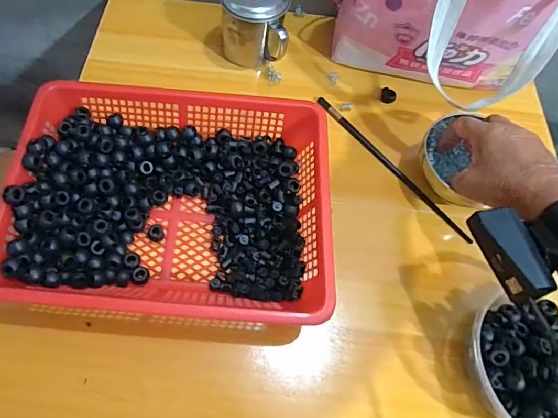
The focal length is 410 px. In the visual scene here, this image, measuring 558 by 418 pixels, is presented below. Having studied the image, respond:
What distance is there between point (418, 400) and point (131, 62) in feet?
1.65

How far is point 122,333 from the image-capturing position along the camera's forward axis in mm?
384

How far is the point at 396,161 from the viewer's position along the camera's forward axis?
1.671 feet

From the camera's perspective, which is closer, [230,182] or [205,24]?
[230,182]

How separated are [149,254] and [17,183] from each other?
144 millimetres

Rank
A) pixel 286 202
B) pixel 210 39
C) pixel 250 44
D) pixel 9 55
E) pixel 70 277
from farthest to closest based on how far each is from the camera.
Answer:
pixel 9 55 > pixel 210 39 > pixel 250 44 > pixel 286 202 > pixel 70 277

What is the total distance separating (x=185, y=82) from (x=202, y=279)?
0.27 metres

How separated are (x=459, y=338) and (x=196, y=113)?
344 millimetres

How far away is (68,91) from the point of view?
39.8 centimetres

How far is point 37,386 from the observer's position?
0.35 m

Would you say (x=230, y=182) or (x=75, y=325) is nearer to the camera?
(x=75, y=325)

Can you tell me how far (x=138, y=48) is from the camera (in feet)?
1.74

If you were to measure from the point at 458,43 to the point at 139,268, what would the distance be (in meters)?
0.41

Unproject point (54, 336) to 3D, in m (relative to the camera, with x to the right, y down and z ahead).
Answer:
(-0.211, 0.118, 0.370)

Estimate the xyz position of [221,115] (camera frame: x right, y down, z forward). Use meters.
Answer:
(-0.065, -0.103, 0.437)

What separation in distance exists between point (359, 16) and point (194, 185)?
274 mm

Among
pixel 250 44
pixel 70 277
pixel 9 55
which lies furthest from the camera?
pixel 9 55

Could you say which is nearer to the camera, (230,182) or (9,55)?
(230,182)

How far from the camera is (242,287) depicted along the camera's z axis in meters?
0.40

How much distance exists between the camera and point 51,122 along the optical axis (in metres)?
0.40

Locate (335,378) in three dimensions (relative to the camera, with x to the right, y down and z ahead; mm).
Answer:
(47, 155, 407)

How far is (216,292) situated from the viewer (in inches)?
15.98

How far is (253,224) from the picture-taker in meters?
0.42
